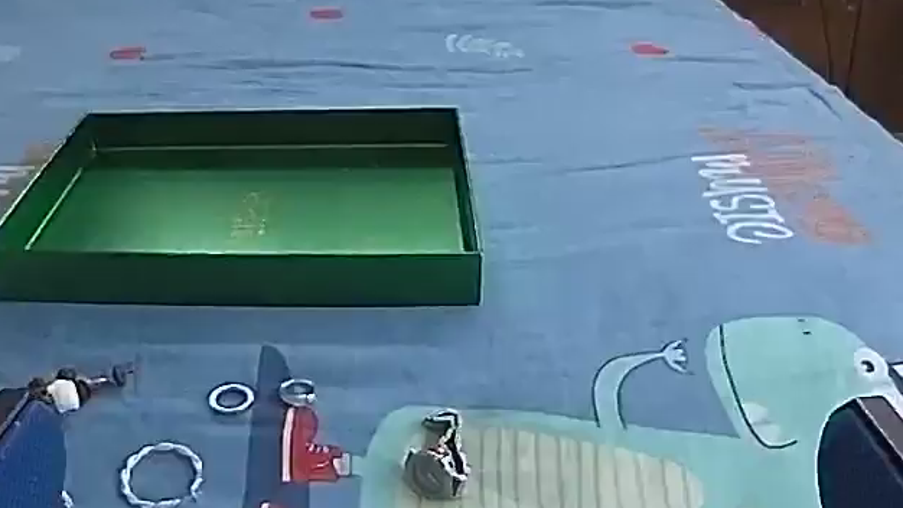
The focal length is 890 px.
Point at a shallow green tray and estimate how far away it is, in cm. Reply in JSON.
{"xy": [235, 274], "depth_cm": 48.9}
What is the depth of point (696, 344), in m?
0.461
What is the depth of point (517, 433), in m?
0.408
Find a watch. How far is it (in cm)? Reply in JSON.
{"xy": [433, 455], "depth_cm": 38.1}
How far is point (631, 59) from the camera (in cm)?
92.5
